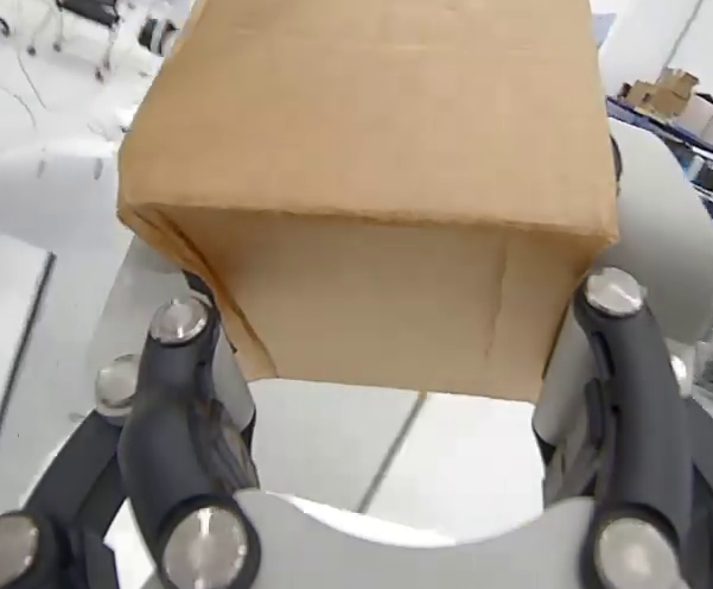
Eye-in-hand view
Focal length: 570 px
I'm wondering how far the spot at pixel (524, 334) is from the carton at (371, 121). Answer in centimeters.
Roughly 4.9 cm.
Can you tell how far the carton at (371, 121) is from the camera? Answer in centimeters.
Roughly 9.0 cm.
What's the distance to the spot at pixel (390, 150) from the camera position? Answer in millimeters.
Roughly 88 mm.
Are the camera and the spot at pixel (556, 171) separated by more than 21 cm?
No.
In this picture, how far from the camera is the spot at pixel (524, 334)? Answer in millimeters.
Roughly 107 mm.
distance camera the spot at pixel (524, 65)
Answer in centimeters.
Roughly 9.1 cm.
